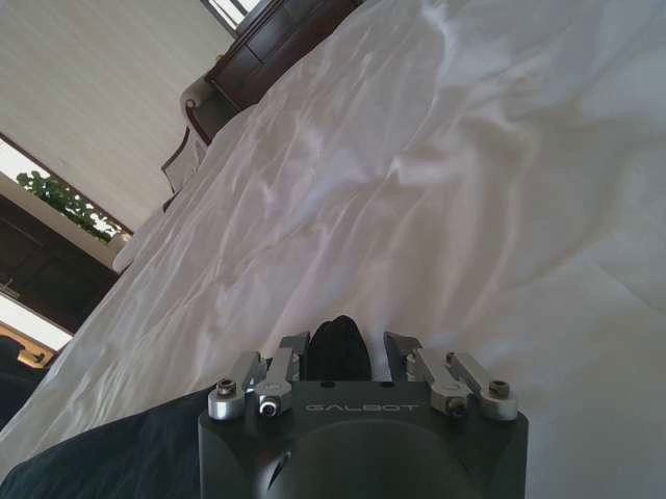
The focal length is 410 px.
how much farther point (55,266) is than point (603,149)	4194 mm
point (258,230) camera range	506 mm
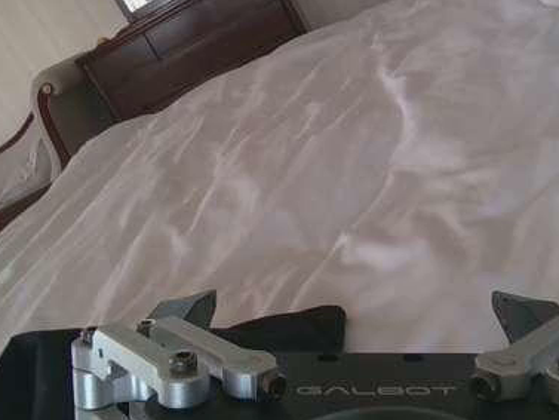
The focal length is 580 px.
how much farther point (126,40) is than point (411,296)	2651 mm
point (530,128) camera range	475 mm
